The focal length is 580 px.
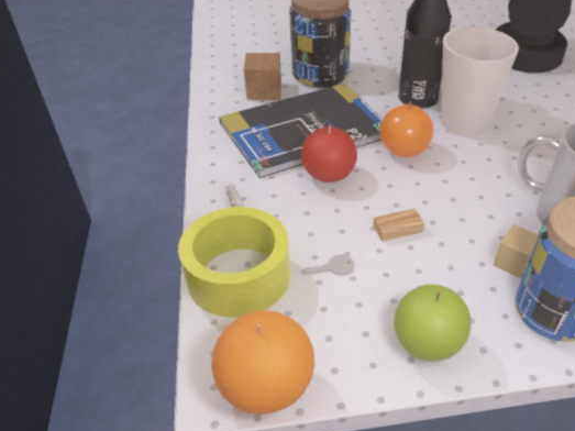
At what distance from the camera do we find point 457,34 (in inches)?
28.26

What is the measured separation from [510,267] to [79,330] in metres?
1.029

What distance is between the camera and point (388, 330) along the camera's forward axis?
52.1 cm

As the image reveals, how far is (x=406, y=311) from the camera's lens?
18.58 inches

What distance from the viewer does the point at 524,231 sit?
1.836 feet

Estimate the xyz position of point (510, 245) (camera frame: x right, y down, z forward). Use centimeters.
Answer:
(22.0, 3.0, 54.6)

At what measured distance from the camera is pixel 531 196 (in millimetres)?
649

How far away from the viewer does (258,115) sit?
76.9 centimetres

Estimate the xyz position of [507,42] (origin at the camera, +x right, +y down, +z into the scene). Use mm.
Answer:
(274, -216, 700)

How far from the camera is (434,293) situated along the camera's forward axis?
18.63 inches

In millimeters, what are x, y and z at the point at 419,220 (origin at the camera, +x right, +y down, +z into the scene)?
(142, 5, 608)

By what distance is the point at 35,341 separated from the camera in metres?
1.136

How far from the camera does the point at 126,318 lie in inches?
52.32
